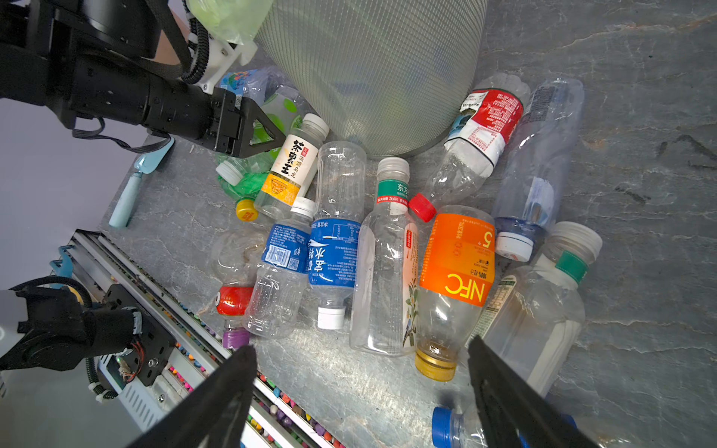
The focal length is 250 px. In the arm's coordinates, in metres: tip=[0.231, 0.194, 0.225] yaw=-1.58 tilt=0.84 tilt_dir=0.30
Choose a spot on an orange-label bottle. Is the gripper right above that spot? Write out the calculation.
Orange-label bottle: at (459, 262)
Going straight down, the gripper lands at: (417, 324)
Error right in the image ≈ 0.047 m
Error up in the image ≈ 0.053 m
Image right, in the arm's axes = (cos(yaw), sin(yaw)) = (cos(-1.58), sin(-1.58)) = (-0.009, -1.000)
Image up, in the arm's axes = (-sin(yaw), cos(yaw)) = (1.000, -0.009)
Move = error right · image right + error up · image up = 0.047 · (-0.009, -1.000) + 0.053 · (1.000, -0.009) = (0.053, -0.047) m
Target = tip + move = (0.231, 0.194) + (0.053, -0.047) = (0.284, 0.147) m
Length of the move = √(0.053² + (-0.047)²) = 0.071 m
Lined up (within 0.02 m)? 0.071 ≥ 0.02, so no
